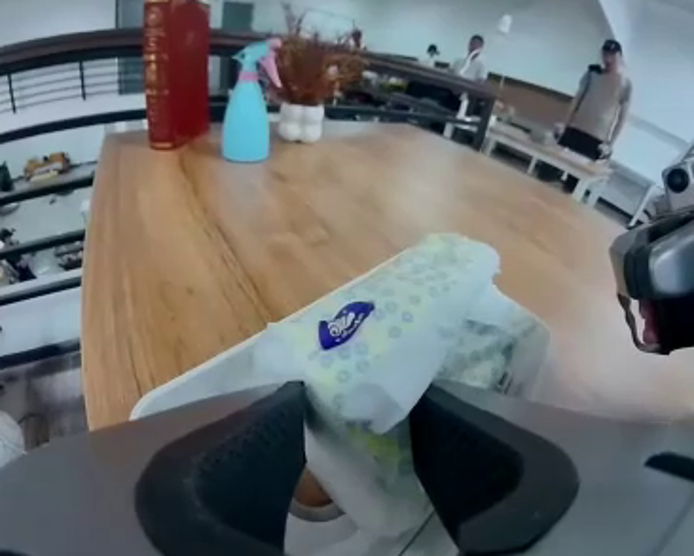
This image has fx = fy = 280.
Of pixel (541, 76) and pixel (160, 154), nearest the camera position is pixel (160, 154).
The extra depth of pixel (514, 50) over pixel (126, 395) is three hundred nine centimetres.
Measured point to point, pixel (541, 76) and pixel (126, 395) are five hundred twenty-eight centimetres apart.
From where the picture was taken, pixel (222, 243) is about twenty-eight centimetres away.
